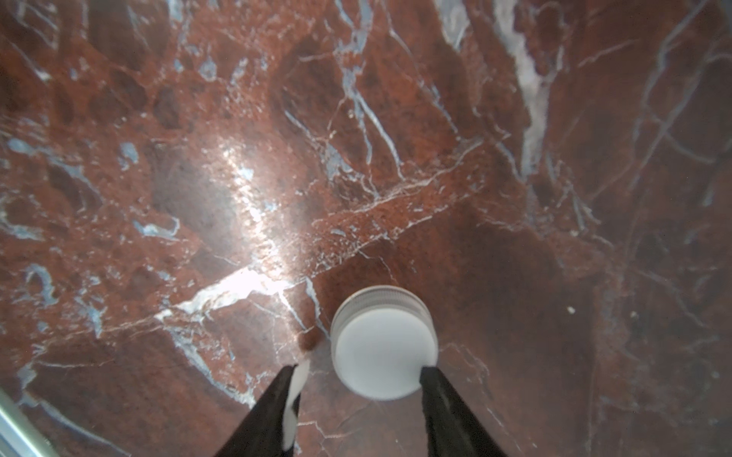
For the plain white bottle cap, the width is 3.7 cm.
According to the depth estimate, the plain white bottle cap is 8.9 cm from the camera.
